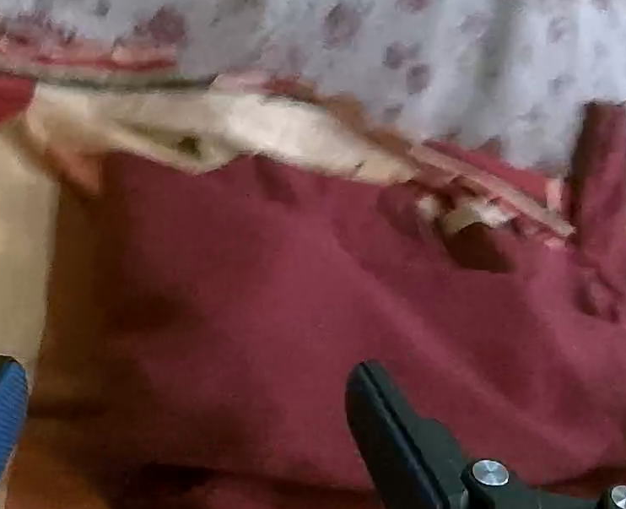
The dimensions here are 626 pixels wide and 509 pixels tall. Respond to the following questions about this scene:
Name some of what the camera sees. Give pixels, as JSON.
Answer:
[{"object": "maroon garment", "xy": [362, 327]}]

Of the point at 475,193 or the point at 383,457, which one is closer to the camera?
the point at 383,457

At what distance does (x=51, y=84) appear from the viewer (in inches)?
9.62

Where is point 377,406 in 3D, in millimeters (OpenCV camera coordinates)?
(14, 30, 103)

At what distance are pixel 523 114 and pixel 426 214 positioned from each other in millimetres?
147

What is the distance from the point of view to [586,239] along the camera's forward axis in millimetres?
428

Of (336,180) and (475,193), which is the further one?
(475,193)

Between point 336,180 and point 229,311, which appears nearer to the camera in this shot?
point 229,311

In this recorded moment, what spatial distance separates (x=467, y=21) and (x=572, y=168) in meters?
0.172

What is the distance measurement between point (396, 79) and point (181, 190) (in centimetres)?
20.8

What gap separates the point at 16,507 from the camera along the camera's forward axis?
117 mm

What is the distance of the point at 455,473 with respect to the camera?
0.272 ft

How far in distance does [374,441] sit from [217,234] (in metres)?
0.099

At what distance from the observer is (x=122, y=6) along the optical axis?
0.863ft

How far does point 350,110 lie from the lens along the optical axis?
0.320 metres

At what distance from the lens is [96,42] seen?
0.265 m

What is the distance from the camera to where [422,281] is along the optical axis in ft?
0.809

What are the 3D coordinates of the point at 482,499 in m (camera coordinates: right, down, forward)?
(0.030, 0.040, 0.077)
